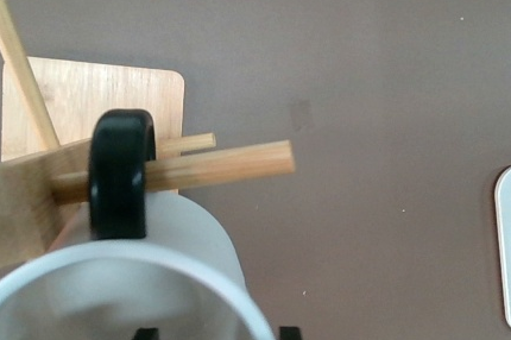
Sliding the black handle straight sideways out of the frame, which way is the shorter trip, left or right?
Left
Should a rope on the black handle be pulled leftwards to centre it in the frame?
No
